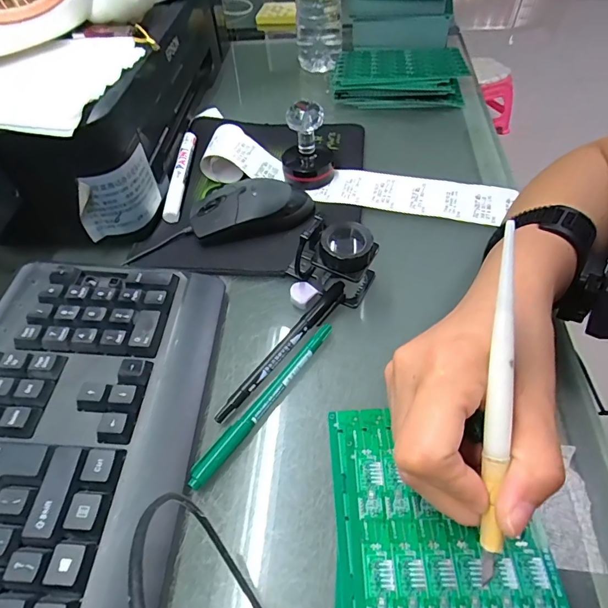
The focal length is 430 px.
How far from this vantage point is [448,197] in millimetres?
414

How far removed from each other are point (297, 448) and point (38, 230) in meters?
0.305

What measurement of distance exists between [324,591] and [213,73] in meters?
0.602

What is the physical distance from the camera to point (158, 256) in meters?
0.393

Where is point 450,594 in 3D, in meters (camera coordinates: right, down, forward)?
(0.062, 0.123, 0.183)

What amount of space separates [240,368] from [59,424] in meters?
0.117

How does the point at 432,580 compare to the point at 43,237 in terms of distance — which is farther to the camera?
the point at 43,237

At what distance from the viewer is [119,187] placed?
360mm

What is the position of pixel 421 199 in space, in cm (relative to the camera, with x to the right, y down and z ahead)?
(11.3, -10.1, 41.5)

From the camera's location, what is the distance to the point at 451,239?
386 millimetres

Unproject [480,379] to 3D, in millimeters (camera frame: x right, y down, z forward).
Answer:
(71, 30, 174)

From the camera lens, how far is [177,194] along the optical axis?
431 millimetres

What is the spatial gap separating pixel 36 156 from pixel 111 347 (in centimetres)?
16.2

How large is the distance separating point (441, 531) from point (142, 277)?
0.856ft

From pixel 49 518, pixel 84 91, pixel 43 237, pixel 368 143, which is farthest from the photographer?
pixel 368 143

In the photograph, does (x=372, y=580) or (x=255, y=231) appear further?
(x=255, y=231)

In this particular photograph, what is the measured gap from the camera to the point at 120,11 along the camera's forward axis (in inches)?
15.34

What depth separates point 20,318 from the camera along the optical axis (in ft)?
0.992

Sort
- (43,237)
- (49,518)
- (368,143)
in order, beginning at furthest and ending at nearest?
(368,143) → (43,237) → (49,518)

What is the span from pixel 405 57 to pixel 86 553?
60.3 centimetres

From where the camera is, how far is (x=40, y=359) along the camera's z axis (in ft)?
0.921

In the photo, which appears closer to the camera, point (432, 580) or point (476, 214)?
point (432, 580)

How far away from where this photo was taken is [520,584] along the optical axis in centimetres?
18.4
